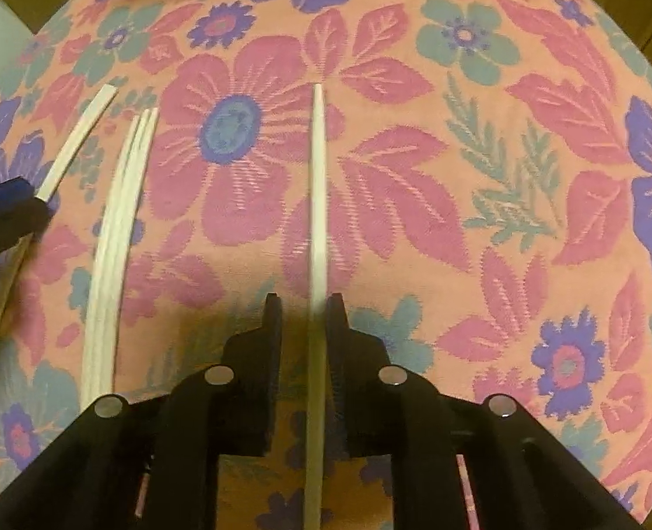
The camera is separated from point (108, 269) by 0.147 m.
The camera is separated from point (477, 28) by 0.154 m.
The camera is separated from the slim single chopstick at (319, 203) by 0.144 m.
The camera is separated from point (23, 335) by 0.148 m.
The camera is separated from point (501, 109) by 0.144 m.
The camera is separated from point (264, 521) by 0.123 m.
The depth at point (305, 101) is 0.154 m.
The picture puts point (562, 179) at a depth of 0.136 m.
